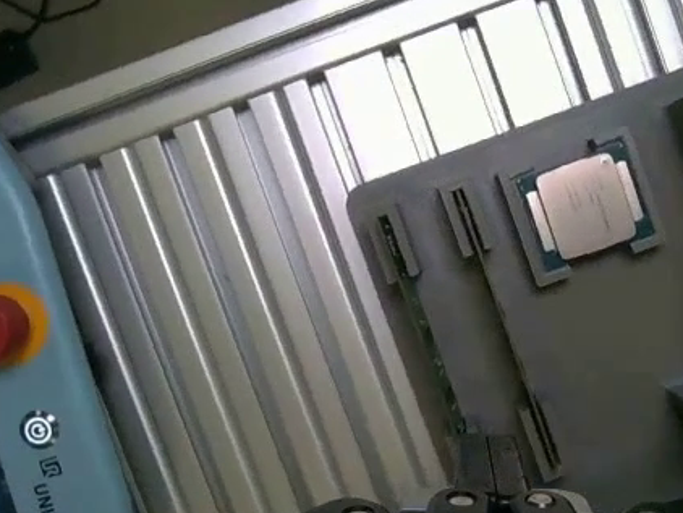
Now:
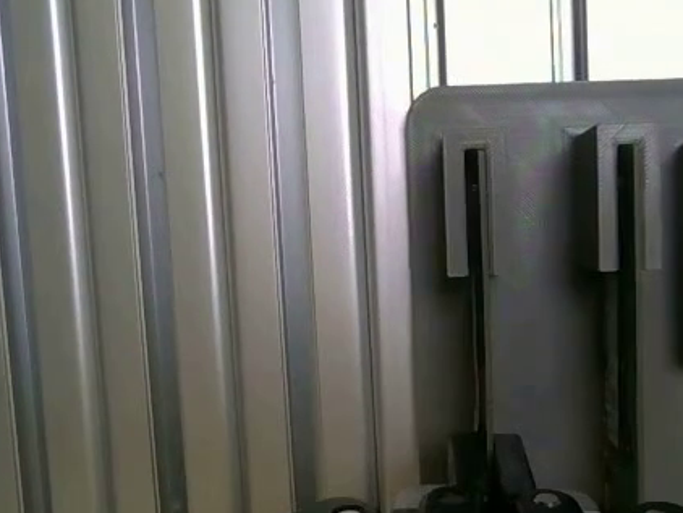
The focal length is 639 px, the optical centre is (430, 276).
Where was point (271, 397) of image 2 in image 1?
[321, 379]
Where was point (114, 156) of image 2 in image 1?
[198, 274]
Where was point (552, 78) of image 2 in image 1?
[419, 158]
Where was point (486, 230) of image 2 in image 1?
[403, 253]
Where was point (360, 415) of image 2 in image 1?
[373, 374]
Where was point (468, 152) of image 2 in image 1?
[381, 218]
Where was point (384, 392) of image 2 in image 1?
[382, 357]
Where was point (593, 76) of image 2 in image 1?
[441, 150]
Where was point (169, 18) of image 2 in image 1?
[205, 192]
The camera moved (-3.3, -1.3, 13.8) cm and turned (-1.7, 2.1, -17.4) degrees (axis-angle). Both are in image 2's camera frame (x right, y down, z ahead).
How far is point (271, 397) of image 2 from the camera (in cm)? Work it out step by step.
Same point in image 1: (321, 379)
Lens distortion: small
Without the rotation = (321, 379) rotated by (1.7, -2.1, 17.4) degrees = (274, 320)
Parallax in y = 320 - 397 = -77 px
Pixels from centre = 320 - 276 = 44 px
Depth = (focal length * move down - pixels from centre * move ahead) / parallax = (639 * (-1.3) - 44 * 13.8) / (-77) = (-830.7 - 607.2) / (-77) = -1437.9 / (-77) = 18.7 cm
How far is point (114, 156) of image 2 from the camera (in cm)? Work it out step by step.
Same point in image 1: (198, 274)
Lens distortion: small
Without the rotation = (198, 274) rotated by (1.7, -2.1, 17.4) degrees = (185, 181)
Parallax in x = 185 - 114 = 71 px
Pixels from centre = 185 - 430 = -245 px
Depth = (focal length * move right - pixels from centre * move ahead) / parallax = (639 * (-3.3) - (-245) * 13.8) / 71 = (-2108.7 - (-3381)) / 71 = 1272.3 / 71 = 17.9 cm
